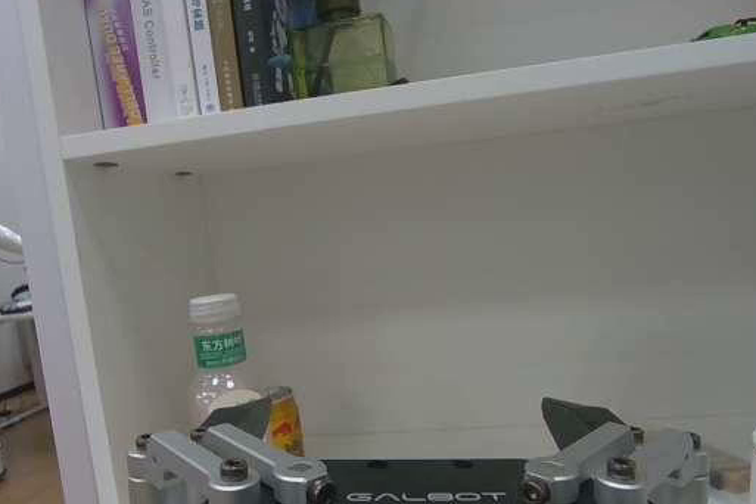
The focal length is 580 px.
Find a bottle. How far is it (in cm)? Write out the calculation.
Pixel: (344, 53)
Edges: (291, 47), (391, 33)
Size in pixels = √((391 − 291)² + (47 − 33)²) = 101 px
Real size ≈ 9.2 cm
Depth = focal length × real size ÷ size in pixels = 580 × 9.2 ÷ 101 = 52.8 cm
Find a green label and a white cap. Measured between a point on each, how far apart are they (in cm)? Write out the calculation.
Green label: pixel (217, 350), depth ≈ 47.4 cm
White cap: pixel (207, 308), depth ≈ 47.6 cm
Gap in the image plane ≈ 3.5 cm
Depth gap = 47.6 − 47.4 = 0.2 cm
Total distance = √(gap in the image plane² + depth gap²) = √(3.5² + 0.2²) = 3.5 cm
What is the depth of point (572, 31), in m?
0.606
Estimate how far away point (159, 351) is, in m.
0.571
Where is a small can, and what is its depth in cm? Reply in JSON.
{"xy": [285, 434], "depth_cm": 55.9}
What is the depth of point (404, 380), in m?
0.678
